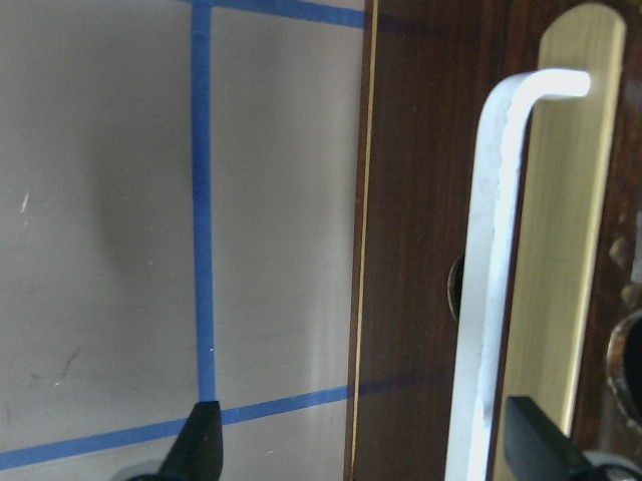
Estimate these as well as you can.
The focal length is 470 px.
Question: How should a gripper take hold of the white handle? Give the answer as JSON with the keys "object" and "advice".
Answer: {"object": "white handle", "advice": "Close the fingers on either side of the long straight part, then pull gently and steadily."}

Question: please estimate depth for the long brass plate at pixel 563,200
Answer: approx. 149 mm

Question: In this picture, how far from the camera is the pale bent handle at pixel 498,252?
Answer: approx. 143 mm

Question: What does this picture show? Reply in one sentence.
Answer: It is a close view of a dark wooden surface with a white handle over a long brass-coloured plate, beside a pale, speckled surface marked with blue lines.

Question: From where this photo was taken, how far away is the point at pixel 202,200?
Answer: approx. 259 mm

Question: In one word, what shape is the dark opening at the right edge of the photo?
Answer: Round

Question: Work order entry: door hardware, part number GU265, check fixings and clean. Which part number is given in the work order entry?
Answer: The part number is GU265.

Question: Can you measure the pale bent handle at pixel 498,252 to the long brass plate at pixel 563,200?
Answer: approx. 29 mm

